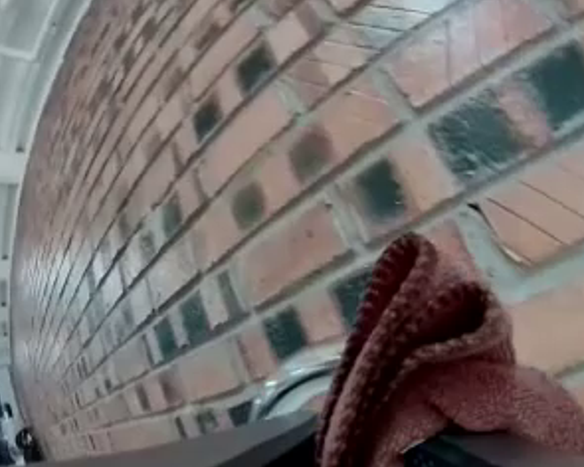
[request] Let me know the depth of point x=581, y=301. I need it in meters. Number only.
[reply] 0.113
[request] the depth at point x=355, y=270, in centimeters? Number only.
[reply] 20.7
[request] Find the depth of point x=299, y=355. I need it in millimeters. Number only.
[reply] 236
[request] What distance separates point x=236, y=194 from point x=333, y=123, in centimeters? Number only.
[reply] 11.4
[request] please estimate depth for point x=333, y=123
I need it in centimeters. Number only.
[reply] 22.4
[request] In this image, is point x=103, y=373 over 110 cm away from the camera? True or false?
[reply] false
